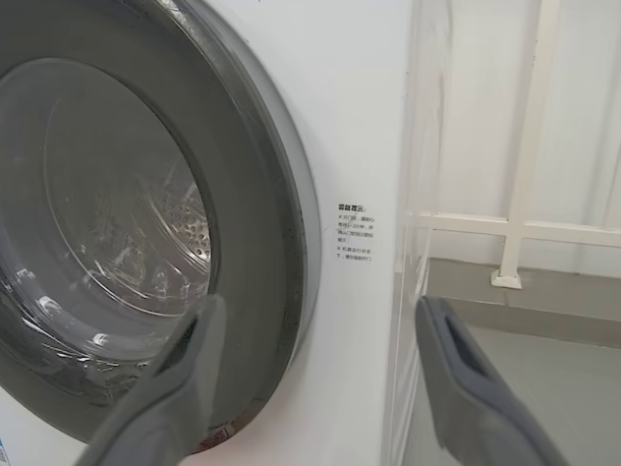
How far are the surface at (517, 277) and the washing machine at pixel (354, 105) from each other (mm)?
1096 mm
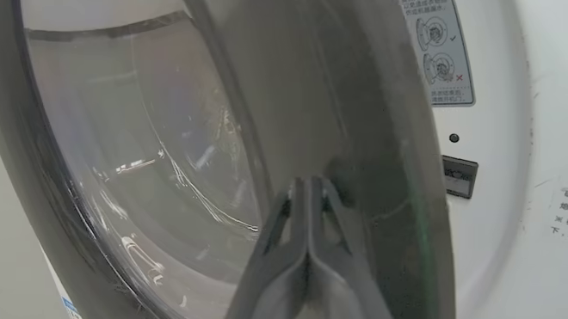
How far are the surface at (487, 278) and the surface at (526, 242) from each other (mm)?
38 mm
